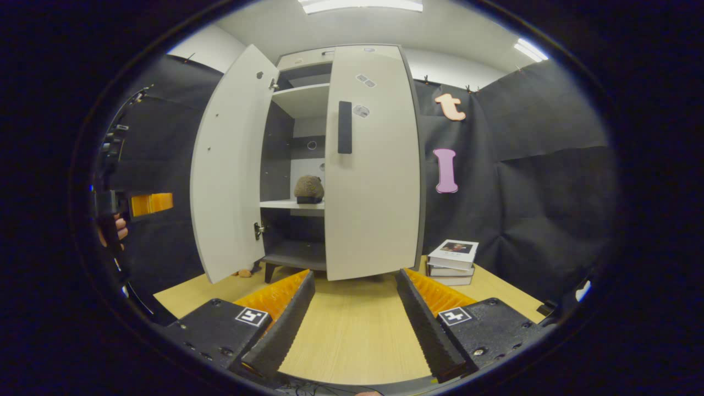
How much depth separates the desk at (352, 330) from the shoe cabinet at (308, 99) in mm? No need to be exact.
Answer: 245 mm.
the depth at pixel (314, 218) in mm? No need to be exact.
Answer: 721 mm.
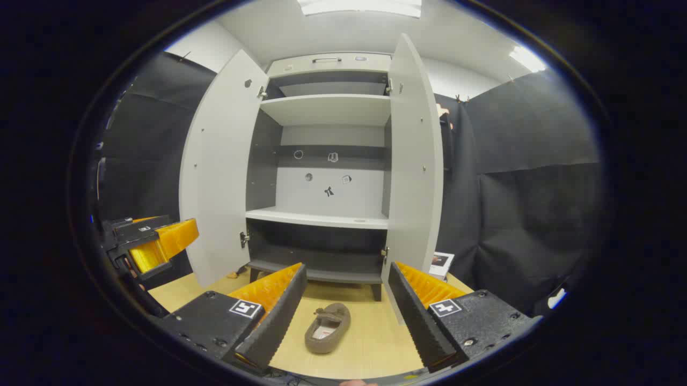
How much depth separates pixel (367, 274) from the shoe cabinet at (327, 160) in mm? No need to be exact.
Answer: 255 mm.
the depth at the small box at (441, 264) in mm? No need to be exact.
Answer: 580 mm.
